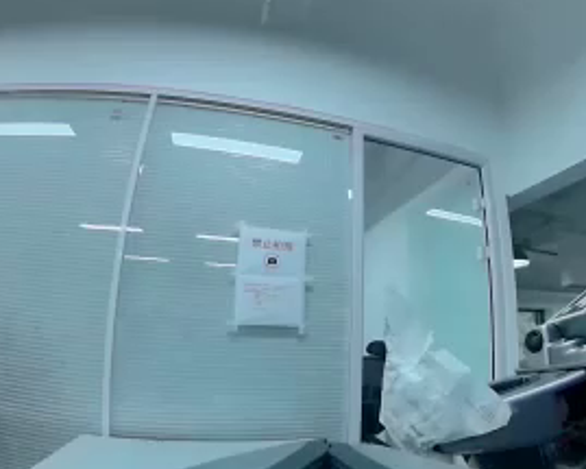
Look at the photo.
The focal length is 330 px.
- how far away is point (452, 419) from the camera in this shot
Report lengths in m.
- approximately 0.13 m
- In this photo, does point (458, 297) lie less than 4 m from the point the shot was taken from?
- yes
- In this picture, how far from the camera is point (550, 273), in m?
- approximately 3.46 m
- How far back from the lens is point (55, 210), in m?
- approximately 1.41 m
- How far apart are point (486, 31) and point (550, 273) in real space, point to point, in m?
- approximately 3.07 m
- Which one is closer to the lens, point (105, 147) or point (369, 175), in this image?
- point (105, 147)
